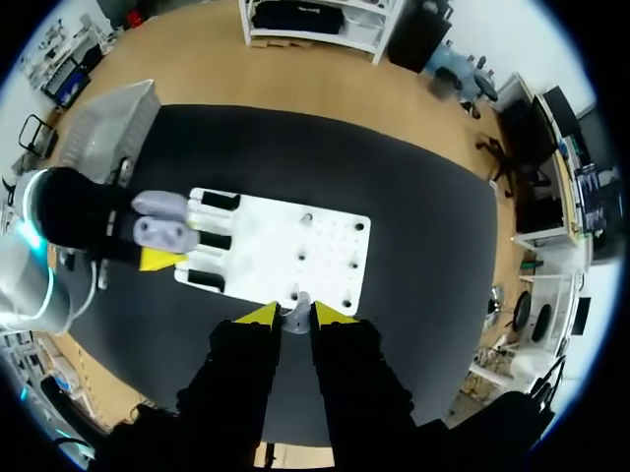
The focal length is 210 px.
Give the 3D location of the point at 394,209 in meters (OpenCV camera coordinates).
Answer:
(0.156, -0.033, 0.334)

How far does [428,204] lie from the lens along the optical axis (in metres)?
0.340

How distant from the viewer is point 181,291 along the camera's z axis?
11.60 inches

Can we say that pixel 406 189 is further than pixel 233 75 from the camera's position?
No

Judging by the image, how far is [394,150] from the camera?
1.149 ft

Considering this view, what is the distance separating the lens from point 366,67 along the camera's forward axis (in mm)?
1290

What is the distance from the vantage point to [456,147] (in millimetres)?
1231

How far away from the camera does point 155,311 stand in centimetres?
28.4

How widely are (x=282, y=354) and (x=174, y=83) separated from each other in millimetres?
1999

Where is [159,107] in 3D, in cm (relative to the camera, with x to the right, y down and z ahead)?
(-33.2, -28.3, 33.6)

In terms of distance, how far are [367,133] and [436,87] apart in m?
1.696

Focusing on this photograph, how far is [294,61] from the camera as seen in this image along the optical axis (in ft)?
4.120

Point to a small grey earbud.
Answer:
(296, 319)

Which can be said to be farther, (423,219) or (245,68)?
(245,68)

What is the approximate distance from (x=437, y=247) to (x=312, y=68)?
1.584 m

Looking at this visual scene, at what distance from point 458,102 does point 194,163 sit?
89.28 inches

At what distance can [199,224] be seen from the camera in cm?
30.5

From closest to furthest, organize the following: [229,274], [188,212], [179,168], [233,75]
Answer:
[188,212], [229,274], [179,168], [233,75]
